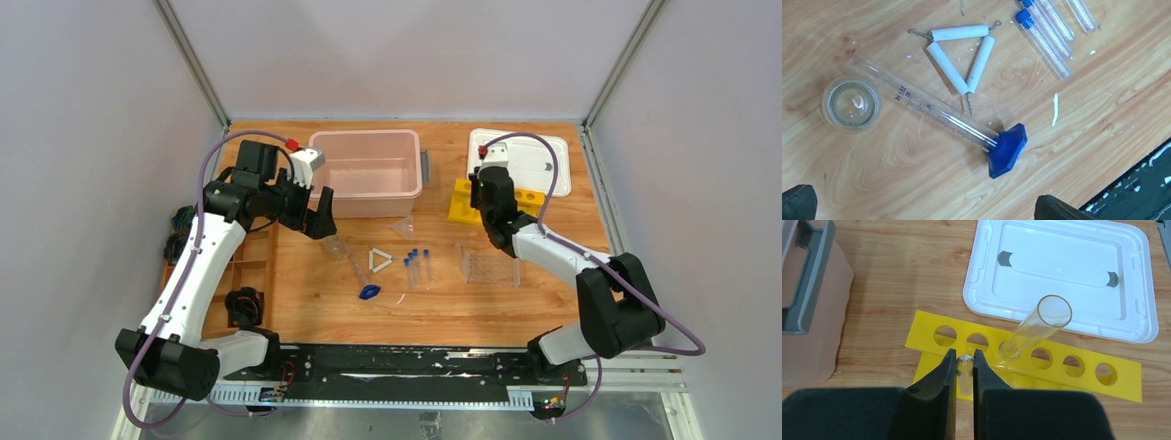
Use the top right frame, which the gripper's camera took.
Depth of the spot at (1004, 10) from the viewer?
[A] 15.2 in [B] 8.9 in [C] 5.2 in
[A]
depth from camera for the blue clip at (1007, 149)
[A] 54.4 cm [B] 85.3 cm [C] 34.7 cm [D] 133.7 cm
[C]
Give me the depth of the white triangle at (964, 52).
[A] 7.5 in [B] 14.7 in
[B]
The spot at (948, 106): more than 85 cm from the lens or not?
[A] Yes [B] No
[B]
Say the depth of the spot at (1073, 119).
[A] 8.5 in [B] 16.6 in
[B]
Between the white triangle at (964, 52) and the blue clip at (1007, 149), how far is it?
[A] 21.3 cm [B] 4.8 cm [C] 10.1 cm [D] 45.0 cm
[C]
